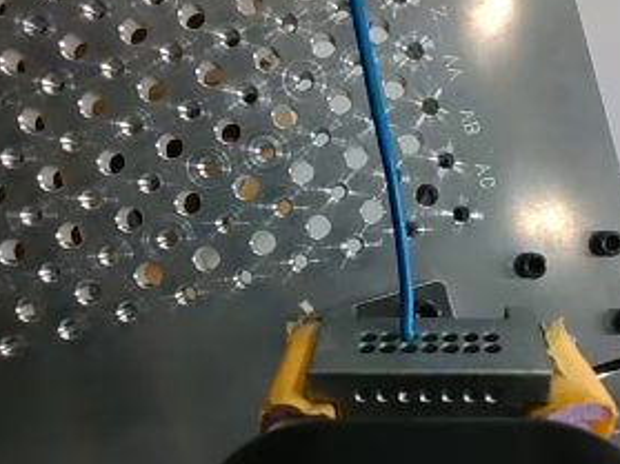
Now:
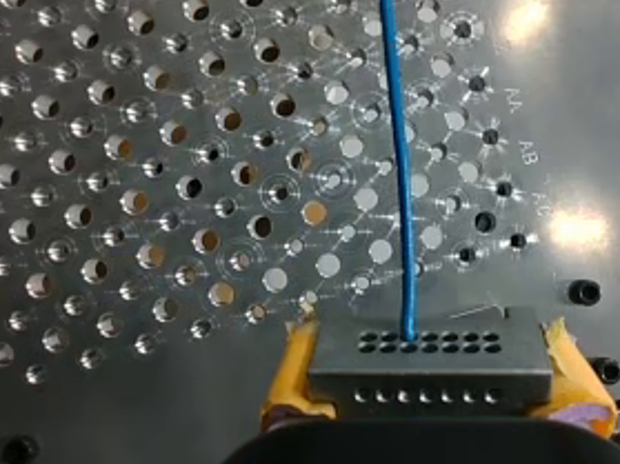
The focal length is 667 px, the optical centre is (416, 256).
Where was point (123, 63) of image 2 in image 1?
[37, 31]
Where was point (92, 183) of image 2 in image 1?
[6, 159]
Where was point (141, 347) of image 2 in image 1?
[64, 332]
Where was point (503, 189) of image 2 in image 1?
[445, 161]
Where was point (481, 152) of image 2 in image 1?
[420, 122]
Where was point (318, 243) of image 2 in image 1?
[252, 219]
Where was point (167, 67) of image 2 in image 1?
[85, 35]
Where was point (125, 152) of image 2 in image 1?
[42, 125]
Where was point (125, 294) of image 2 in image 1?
[45, 276]
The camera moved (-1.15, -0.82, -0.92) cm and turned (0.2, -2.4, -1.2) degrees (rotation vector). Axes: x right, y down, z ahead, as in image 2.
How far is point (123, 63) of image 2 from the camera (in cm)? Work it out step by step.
In image 1: (37, 31)
Lens distortion: small
Without the rotation = (37, 31) rotated by (-0.2, 2.4, 1.2) degrees = (78, 31)
Shift in x = 78 − 123 = -45 px
Pixels from centre = 78 − 416 = -338 px
Depth = (focal length × move right − pixels from centre × move ahead) ÷ shift = (667 × (-1.15) − (-338) × (-0.92)) ÷ (-45) = (-767.05 − 310.96) ÷ (-45) = -1078.01 ÷ (-45) = 24.0 cm
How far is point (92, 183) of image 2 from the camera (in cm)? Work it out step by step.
In image 1: (6, 159)
Lens distortion: small
Without the rotation = (6, 159) rotated by (-0.2, 2.4, 1.2) degrees = (46, 156)
Shift in x = 46 − 92 = -46 px
Pixels from centre = 46 − 416 = -370 px
Depth = (focal length × move right − pixels from centre × move ahead) ÷ shift = (667 × (-1.15) − (-370) × (-0.92)) ÷ (-46) = (-767.05 − 340.4) ÷ (-46) = -1107.45 ÷ (-46) = 24.1 cm
